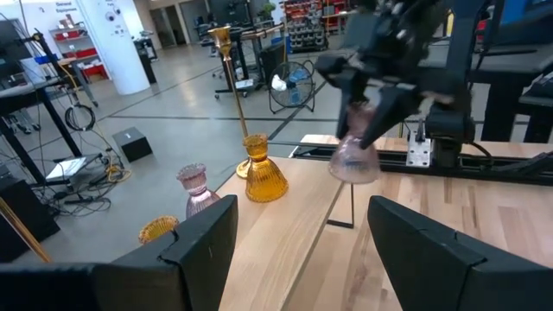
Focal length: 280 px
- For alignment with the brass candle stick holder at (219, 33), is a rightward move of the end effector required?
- no
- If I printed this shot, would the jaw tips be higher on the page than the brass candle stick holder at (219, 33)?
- no
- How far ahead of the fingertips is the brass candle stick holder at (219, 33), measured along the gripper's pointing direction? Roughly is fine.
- around 14 inches
